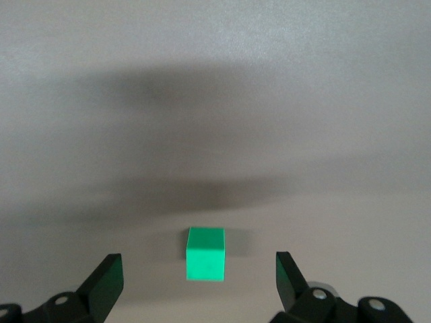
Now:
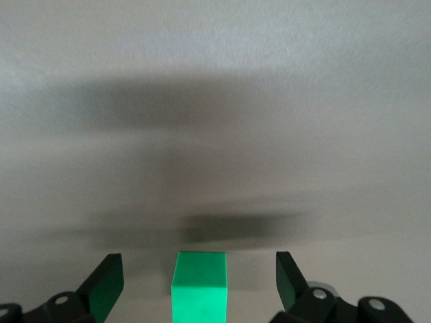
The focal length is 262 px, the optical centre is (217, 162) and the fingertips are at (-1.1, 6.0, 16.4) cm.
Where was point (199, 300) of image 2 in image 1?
[205, 259]
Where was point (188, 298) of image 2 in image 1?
[198, 257]
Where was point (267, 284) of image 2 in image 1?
[260, 244]
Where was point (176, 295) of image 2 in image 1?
[189, 255]
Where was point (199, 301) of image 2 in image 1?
[205, 259]
